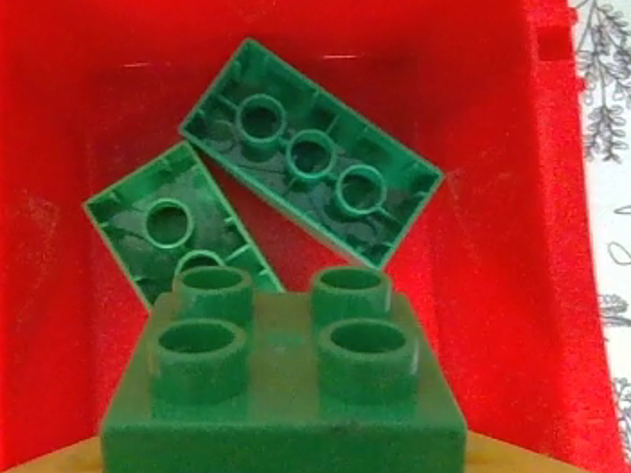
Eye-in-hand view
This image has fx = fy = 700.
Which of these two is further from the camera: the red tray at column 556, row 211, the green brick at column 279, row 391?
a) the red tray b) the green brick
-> a
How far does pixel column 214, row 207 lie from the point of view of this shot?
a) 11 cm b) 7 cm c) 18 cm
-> c
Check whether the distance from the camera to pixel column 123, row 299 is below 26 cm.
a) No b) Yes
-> b
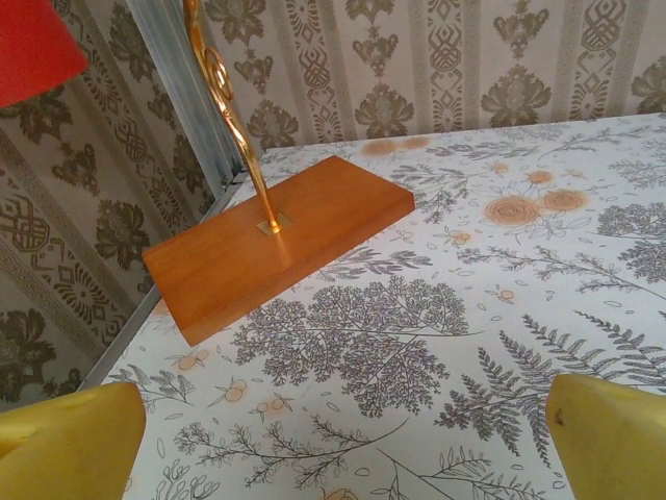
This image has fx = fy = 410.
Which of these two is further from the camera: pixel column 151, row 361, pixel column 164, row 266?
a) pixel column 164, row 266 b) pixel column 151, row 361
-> a
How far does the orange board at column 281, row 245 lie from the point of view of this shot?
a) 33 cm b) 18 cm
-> a
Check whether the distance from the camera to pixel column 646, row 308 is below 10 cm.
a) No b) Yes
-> a
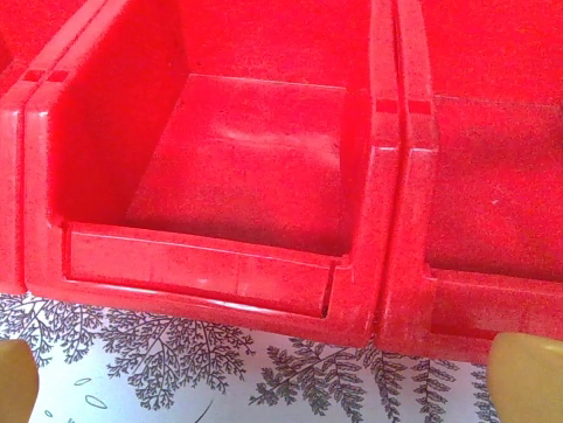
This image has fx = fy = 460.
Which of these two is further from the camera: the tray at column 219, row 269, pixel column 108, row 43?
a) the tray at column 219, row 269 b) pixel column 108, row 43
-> b
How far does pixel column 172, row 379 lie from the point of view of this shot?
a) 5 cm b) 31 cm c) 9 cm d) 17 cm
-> d
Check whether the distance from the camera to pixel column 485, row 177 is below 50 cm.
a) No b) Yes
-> b
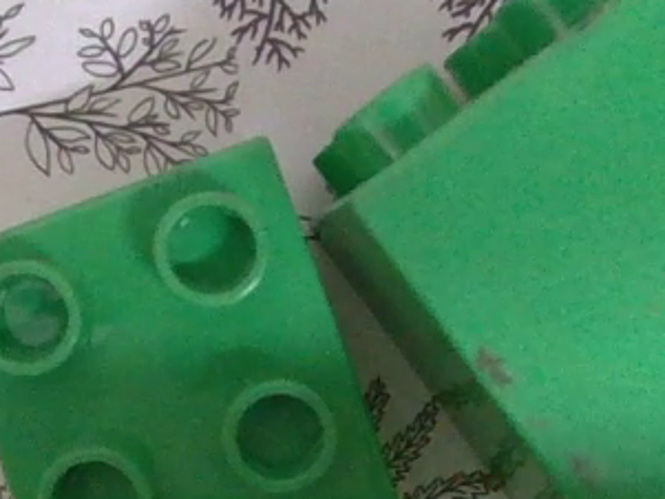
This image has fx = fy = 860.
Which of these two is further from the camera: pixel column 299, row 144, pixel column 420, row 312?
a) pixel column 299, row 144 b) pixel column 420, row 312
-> a
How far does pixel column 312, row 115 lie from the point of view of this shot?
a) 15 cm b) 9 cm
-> b
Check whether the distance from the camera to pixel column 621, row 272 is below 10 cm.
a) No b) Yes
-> b
